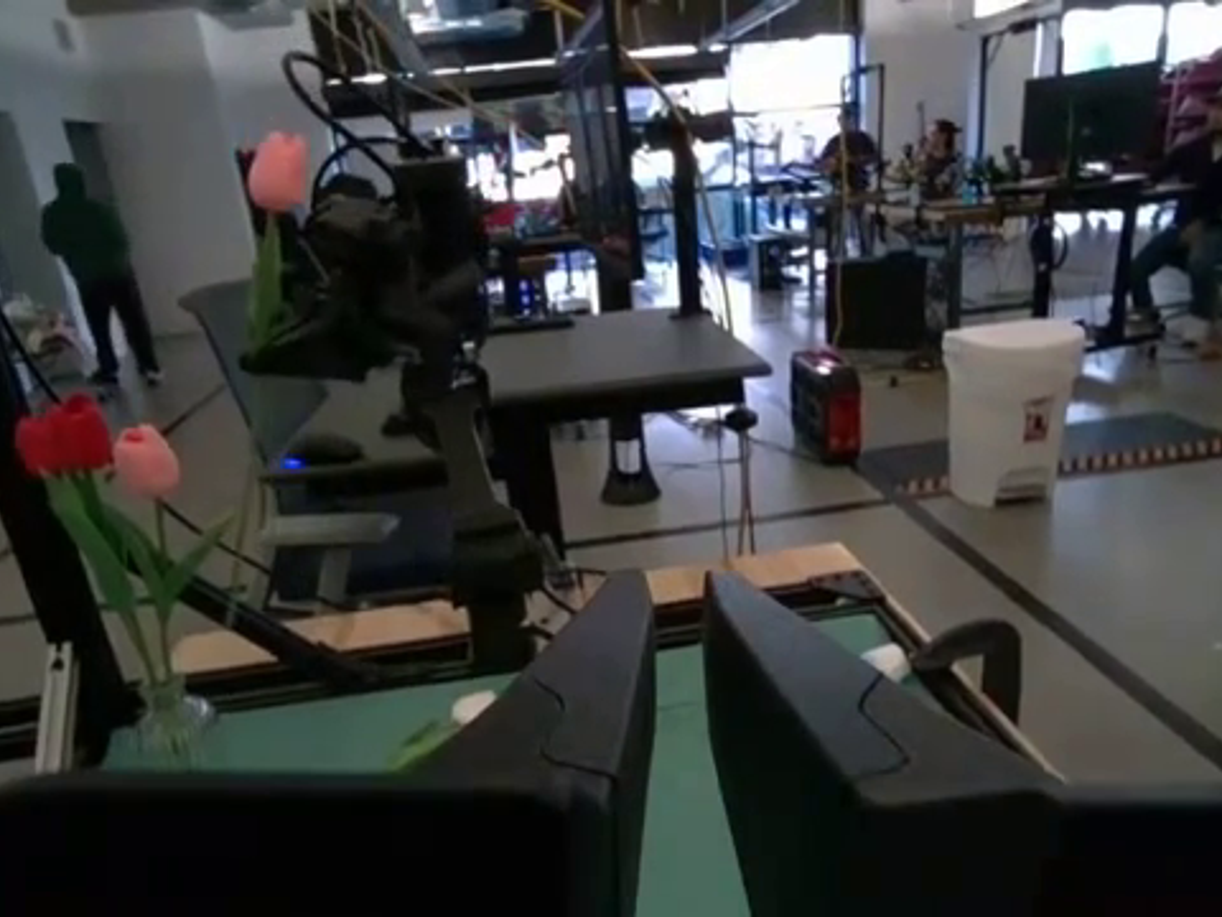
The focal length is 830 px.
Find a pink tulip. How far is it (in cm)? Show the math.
Location: (276, 182)
Edges: (278, 133), (278, 212)
Apparent span = 212 - 133 = 79 px
Actual span ≈ 5.1 cm
Depth = focal length · actual span / apparent span = 830 · 5.1 / 79 = 53.6 cm
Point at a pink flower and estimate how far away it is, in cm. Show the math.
Location: (146, 459)
Edges: (146, 426), (146, 497)
Apparent span = 497 - 426 = 71 px
Actual span ≈ 4.3 cm
Depth = focal length · actual span / apparent span = 830 · 4.3 / 71 = 50.3 cm
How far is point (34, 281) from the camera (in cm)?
510.8
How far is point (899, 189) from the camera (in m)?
5.103
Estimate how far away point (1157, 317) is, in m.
4.607
